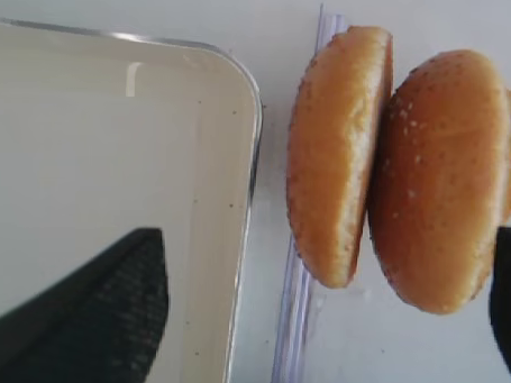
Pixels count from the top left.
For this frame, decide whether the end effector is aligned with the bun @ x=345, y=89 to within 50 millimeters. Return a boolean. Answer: true
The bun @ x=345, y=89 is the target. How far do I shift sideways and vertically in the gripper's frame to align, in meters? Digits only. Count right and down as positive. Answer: 0.005, -0.026
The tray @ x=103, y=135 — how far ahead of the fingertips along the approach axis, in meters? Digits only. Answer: 0.134
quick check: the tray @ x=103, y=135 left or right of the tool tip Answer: left
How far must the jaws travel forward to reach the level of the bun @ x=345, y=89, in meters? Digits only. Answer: 0.050
